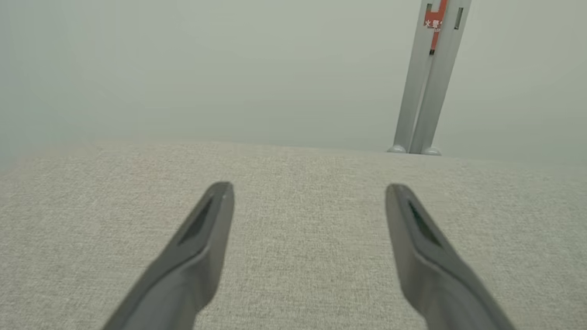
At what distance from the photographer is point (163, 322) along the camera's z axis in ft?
0.217

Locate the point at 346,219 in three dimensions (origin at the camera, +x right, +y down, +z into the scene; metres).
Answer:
(0.043, 0.045, 0.310)

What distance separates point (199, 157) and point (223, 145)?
38 millimetres

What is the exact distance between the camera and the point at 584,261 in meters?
0.279

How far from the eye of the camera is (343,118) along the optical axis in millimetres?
730

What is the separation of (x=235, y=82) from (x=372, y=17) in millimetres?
266

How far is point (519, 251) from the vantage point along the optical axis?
0.286 meters

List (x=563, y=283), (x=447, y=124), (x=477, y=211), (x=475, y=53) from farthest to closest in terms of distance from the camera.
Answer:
(x=447, y=124) → (x=475, y=53) → (x=477, y=211) → (x=563, y=283)

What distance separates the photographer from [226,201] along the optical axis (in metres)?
0.097

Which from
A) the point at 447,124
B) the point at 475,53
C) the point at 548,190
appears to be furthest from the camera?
the point at 447,124

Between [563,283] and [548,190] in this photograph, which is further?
[548,190]

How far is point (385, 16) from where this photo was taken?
63.7 cm

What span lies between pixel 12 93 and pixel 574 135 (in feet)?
3.593

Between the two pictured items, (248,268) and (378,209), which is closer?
(248,268)

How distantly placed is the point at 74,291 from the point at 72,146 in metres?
0.249

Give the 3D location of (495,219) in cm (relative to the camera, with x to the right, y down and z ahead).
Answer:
(17.2, 4.7, 32.1)

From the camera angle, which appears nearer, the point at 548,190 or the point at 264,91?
the point at 548,190

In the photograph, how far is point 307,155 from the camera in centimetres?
41.9

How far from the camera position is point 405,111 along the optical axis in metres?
0.720

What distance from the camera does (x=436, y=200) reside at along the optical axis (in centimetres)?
34.4

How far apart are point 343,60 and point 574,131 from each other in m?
0.466

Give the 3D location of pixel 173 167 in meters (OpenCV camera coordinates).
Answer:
(-0.121, 0.003, 0.381)

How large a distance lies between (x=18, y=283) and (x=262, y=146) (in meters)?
0.261
